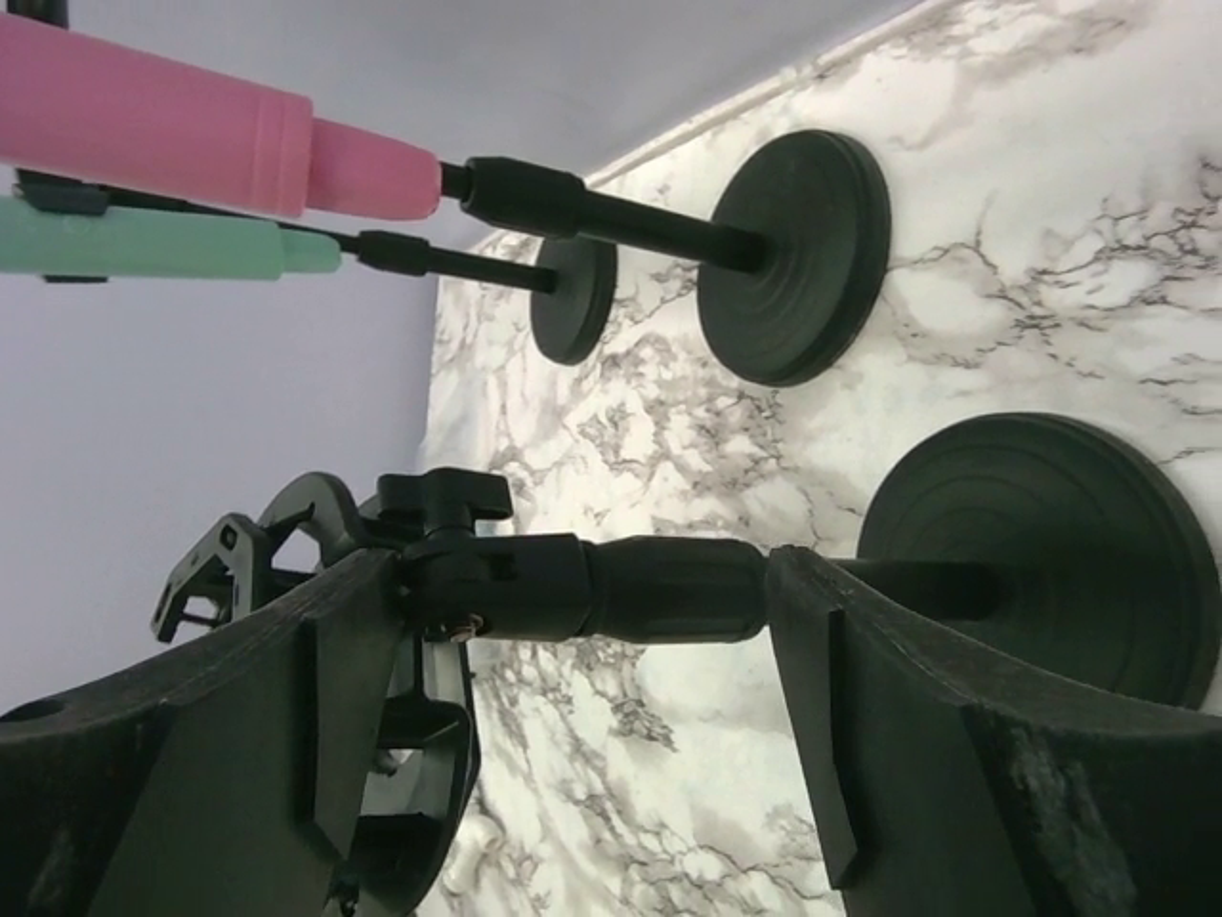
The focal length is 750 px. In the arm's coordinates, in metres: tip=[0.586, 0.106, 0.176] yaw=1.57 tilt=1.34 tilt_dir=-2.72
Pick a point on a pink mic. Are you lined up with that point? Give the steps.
Pink mic: pixel (104, 113)
Spot straight below the gripper: (1013, 578)
Error right in the picture ≈ -0.052 m
Error up in the picture ≈ 0.103 m
Picture right, in the arm's axes = (cos(yaw), sin(yaw)) = (cos(1.57), sin(1.57)) = (0.001, 1.000)
Picture up, in the arm's axes = (-sin(yaw), cos(yaw)) = (-1.000, 0.001)
Move = error right × picture right + error up × picture up = -0.052 × (0.001, 1.000) + 0.103 × (-1.000, 0.001) = (-0.103, -0.052) m
Goal = tip + move = (0.586, 0.106) + (-0.103, -0.052) = (0.483, 0.054) m
Length of the move = √((-0.103)² + (-0.052)²) = 0.115 m
Lined up (within 0.02 m)? 0.115 ≥ 0.02, so no
